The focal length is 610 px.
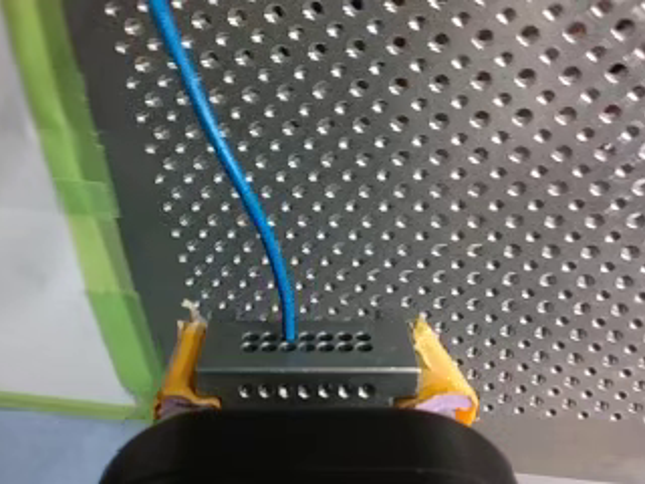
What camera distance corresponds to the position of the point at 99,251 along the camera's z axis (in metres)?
0.423

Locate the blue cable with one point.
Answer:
(222, 152)

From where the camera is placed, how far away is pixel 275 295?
0.413 meters

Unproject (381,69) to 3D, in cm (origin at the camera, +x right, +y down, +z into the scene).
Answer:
(3.0, -8.8, 31.5)

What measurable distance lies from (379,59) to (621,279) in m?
0.186

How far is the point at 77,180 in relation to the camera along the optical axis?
39.3cm

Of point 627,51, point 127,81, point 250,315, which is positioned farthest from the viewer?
point 250,315

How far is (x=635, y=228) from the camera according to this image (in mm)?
332

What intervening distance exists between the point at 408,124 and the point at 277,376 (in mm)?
242

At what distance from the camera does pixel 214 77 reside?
13.11 inches

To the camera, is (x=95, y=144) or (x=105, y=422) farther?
(x=105, y=422)

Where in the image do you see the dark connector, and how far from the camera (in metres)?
[307,374], 0.108 metres

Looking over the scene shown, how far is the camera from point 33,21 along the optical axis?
1.108 feet

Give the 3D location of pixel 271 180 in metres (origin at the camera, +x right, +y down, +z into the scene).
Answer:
(-0.031, -0.037, 0.361)

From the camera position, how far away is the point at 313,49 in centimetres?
31.5

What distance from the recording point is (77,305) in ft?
1.521

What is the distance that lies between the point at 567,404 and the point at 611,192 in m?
0.161

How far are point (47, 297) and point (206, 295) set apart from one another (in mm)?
139

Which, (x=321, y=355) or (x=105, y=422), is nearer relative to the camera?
(x=321, y=355)
